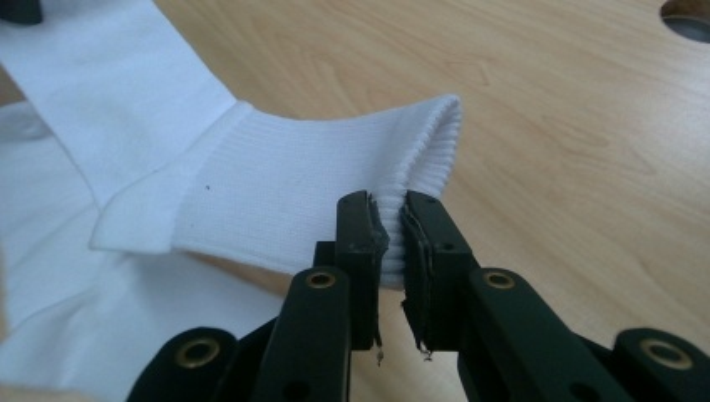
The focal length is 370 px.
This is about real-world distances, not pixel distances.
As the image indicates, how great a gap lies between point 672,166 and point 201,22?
326 mm

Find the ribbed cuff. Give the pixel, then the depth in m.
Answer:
[419, 159], 0.140 m

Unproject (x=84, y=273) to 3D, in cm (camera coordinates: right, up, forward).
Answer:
(-13.9, -3.8, 18.5)

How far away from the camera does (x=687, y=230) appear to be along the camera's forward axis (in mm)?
170

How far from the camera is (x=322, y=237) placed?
0.126m

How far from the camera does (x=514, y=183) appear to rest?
0.191 m

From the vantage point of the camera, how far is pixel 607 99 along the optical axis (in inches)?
8.31

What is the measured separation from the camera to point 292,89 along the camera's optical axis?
24.0 centimetres

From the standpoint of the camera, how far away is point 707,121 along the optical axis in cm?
19.7

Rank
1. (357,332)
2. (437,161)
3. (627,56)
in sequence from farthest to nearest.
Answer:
(627,56)
(437,161)
(357,332)

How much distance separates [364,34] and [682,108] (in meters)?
0.198

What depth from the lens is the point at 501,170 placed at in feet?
0.641

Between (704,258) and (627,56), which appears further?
(627,56)

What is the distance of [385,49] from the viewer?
250mm

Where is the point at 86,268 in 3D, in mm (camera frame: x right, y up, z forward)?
(-138, -35, 187)

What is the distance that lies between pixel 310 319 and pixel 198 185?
11.3 centimetres

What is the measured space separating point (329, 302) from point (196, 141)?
132mm

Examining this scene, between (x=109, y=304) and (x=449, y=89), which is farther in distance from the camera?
(x=449, y=89)
